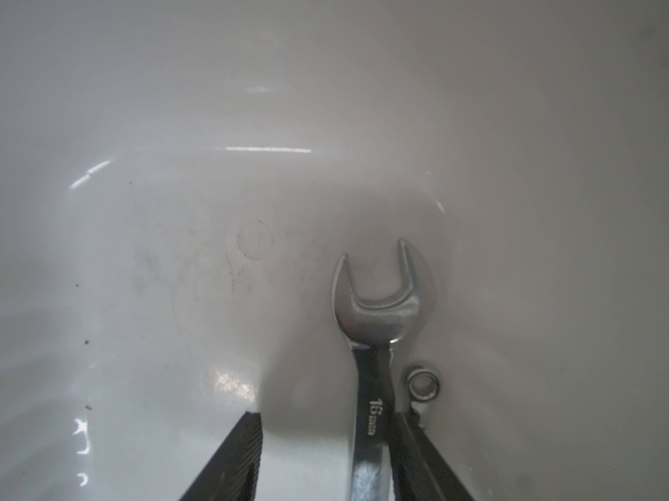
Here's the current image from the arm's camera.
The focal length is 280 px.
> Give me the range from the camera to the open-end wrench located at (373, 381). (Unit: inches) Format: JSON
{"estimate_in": 3.6}
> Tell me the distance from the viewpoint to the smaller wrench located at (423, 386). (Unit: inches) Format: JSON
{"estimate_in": 4.0}
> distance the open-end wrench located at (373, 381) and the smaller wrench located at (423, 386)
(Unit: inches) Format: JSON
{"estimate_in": 0.8}
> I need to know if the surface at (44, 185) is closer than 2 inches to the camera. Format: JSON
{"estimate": false}
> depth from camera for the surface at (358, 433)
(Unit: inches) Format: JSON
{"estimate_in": 3.7}
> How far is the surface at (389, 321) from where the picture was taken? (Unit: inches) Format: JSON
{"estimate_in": 3.6}
